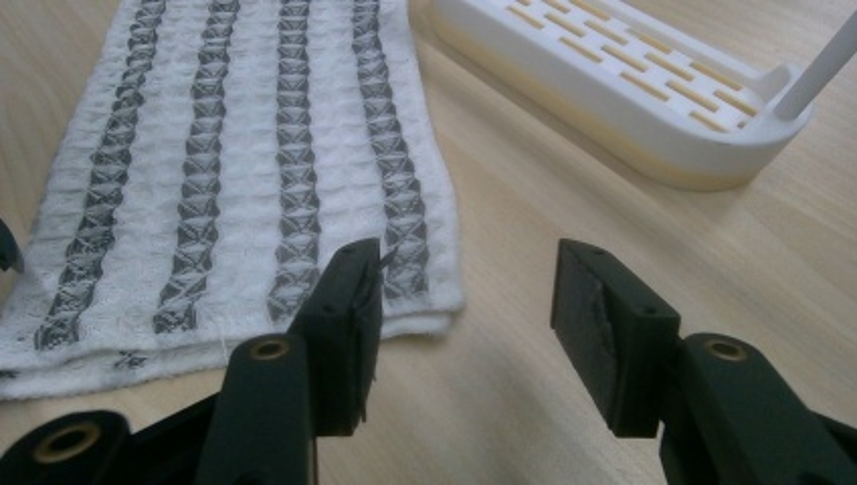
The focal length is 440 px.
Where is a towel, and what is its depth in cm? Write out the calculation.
Position in the image: (251, 152)
Edges: (42, 203), (444, 162)
Apparent size = √((444 − 42)² + (203 − 162)²) = 404 px
Real size ≈ 14.6 cm
Depth = focal length × real size ÷ apparent size = 440 × 14.6 ÷ 404 = 15.9 cm
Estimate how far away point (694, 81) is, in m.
0.177
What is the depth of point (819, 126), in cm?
18.0
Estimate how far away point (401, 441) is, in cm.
11.9
